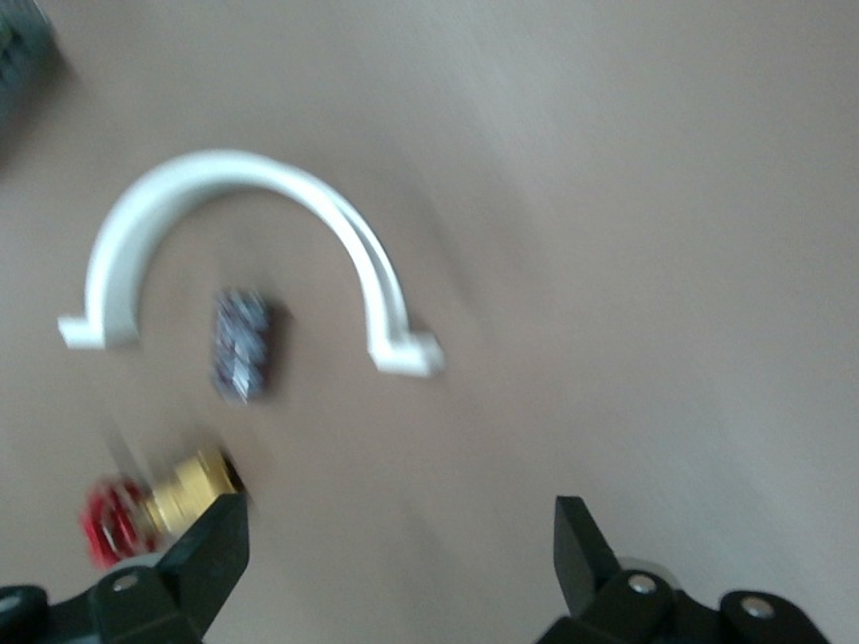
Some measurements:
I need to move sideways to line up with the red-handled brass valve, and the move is 14cm left.
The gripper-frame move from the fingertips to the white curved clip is 9cm left, 13cm up and 9cm forward.
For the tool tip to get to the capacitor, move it 8cm left, 5cm up and 9cm forward.
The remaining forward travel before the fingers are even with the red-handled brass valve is 10cm.
